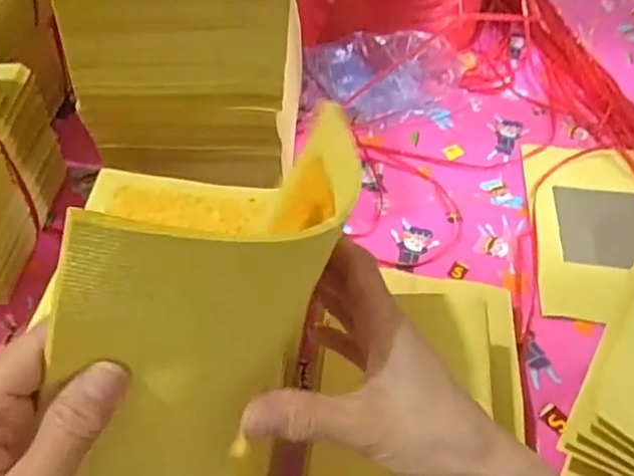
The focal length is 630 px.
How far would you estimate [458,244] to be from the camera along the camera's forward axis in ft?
1.995

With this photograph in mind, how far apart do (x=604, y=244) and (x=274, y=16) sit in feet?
1.308

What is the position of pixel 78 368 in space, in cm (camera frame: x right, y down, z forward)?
(-9.0, 4.9, 23.7)

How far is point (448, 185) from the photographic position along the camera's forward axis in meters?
0.662

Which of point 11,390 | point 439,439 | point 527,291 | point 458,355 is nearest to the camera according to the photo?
point 11,390

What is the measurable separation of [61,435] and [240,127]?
1.081 feet

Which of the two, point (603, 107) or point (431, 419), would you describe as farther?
point (603, 107)

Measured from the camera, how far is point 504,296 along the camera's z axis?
525mm

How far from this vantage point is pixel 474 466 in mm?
273

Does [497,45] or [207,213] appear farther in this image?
[497,45]

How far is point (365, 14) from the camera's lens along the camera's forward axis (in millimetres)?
707

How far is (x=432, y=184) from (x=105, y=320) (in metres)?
0.489

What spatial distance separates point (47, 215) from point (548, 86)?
0.590 metres

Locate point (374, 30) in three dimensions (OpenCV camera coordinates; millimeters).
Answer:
(66, -238, 717)

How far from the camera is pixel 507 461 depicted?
275 millimetres

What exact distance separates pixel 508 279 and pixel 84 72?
0.401m

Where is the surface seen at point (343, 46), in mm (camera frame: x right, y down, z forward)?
(31, -221, 722)

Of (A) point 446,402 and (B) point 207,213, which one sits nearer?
(A) point 446,402

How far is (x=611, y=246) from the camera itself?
0.614 metres

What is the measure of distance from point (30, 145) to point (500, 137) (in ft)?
1.591

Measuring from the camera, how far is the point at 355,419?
275 mm

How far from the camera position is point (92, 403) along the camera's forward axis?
0.772 feet

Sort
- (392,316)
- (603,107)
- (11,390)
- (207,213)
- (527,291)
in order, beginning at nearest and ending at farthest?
(11,390) < (392,316) < (207,213) < (527,291) < (603,107)
